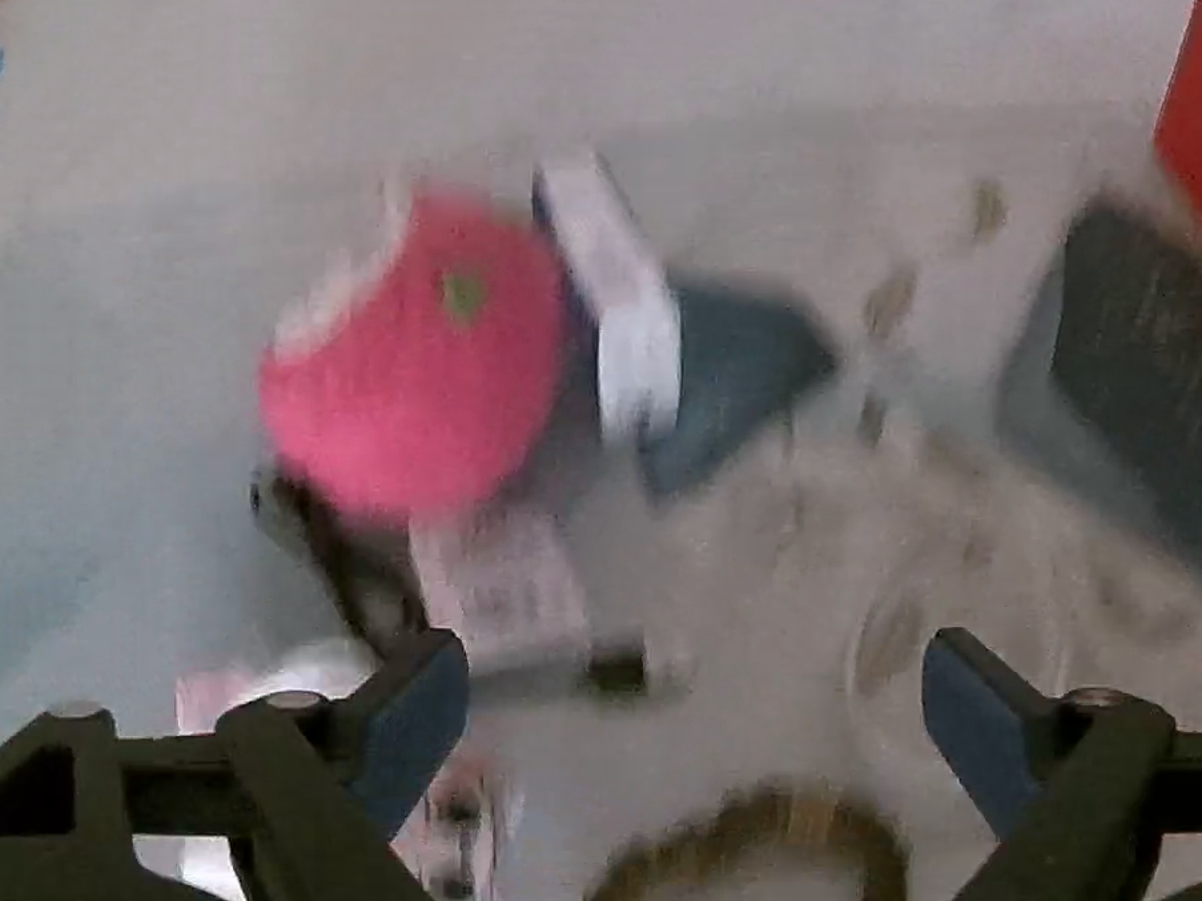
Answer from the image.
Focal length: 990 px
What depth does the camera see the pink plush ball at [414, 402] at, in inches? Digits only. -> 9.7
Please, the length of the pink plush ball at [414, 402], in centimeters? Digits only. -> 9.4
